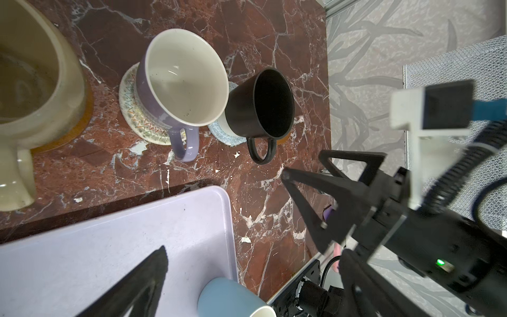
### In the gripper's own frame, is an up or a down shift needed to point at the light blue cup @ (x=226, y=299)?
Go down.

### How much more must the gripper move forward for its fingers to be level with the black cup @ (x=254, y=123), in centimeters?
That'd be 16.0 centimeters.

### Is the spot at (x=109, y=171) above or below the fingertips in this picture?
The spot at (x=109, y=171) appears above the fingertips in the picture.

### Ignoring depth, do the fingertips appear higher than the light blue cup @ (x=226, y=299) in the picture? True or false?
True.

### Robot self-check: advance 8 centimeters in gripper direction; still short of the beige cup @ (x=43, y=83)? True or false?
true

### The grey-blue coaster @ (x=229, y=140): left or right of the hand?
left

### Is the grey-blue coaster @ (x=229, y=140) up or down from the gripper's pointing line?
Shift down.

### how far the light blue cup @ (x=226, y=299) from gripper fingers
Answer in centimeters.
I estimate 20.5 centimeters.

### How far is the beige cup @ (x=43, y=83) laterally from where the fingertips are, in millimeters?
It comes to 190 millimeters to the left.

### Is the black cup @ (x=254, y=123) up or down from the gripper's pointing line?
Shift up.

